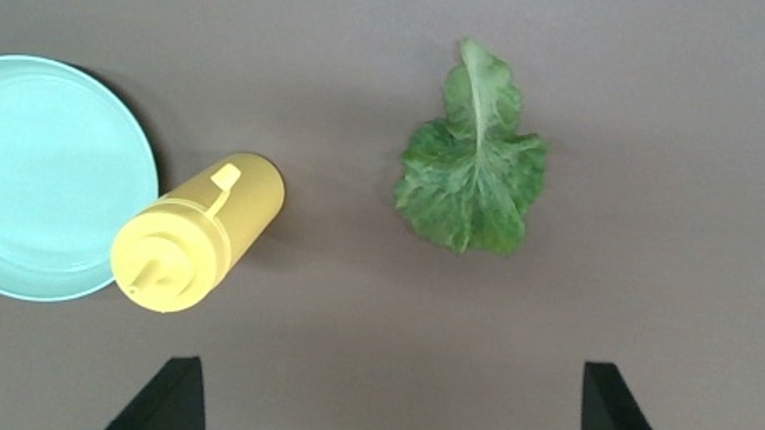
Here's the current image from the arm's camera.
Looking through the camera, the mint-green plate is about 0.52 metres away.
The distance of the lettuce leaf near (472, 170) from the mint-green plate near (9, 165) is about 0.37 metres.
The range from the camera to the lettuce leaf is 0.51 metres.
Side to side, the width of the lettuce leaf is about 0.11 metres.
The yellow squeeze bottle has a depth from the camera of 0.36 metres.
